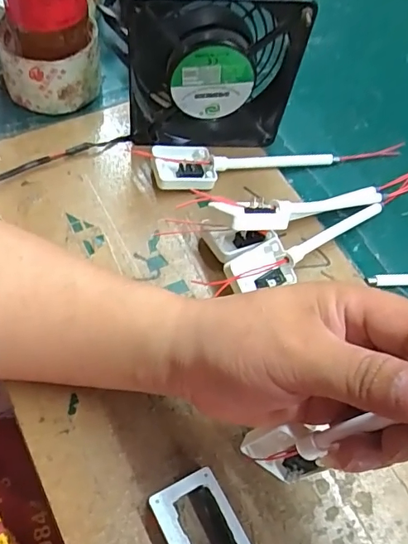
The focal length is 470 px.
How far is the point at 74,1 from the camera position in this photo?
13.65 inches

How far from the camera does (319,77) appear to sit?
46.5 cm

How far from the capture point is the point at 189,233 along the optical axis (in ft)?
1.164

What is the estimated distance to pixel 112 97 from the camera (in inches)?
16.94

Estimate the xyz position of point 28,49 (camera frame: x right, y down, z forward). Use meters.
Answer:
(-0.142, -0.177, 0.381)

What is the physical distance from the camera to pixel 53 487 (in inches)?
10.18

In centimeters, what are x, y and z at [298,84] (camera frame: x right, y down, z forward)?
(8.3, -16.8, 45.3)

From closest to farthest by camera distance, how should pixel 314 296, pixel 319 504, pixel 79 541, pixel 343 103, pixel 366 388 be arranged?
pixel 366 388 < pixel 314 296 < pixel 79 541 < pixel 319 504 < pixel 343 103

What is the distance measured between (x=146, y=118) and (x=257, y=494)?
292mm

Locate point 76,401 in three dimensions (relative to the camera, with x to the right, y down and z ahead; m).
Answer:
(-0.081, 0.083, 0.285)

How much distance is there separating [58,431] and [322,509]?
165mm

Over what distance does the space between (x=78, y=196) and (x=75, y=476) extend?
20.9cm

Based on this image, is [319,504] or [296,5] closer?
[319,504]

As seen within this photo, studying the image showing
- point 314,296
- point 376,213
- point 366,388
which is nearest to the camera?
point 366,388

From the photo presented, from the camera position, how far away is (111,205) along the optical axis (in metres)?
0.369

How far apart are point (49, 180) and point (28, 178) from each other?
0.016 metres

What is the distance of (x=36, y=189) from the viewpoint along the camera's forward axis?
366mm

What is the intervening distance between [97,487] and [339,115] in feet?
1.213

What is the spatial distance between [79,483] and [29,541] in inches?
4.84

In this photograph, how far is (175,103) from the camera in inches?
14.42

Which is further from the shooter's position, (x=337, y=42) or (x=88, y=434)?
(x=337, y=42)

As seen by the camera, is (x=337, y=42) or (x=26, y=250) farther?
(x=337, y=42)

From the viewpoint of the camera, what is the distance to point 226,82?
0.355m
